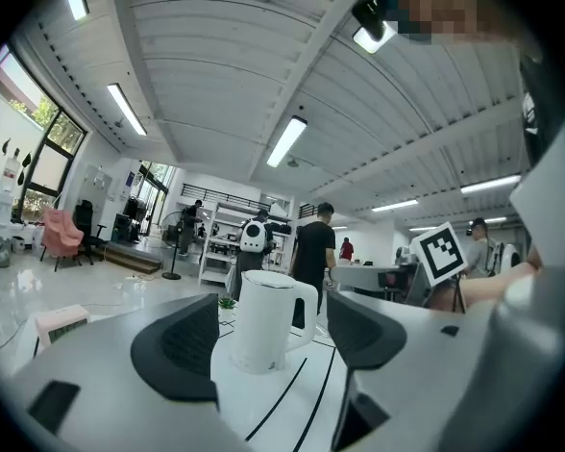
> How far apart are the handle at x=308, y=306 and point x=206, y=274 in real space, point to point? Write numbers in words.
Three hundred twenty-four centimetres.
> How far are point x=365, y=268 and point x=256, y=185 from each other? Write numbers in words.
Three hundred eighty-seven centimetres.
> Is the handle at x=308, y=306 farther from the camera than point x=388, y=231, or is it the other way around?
Point x=388, y=231.
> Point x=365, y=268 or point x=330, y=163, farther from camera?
Point x=330, y=163.
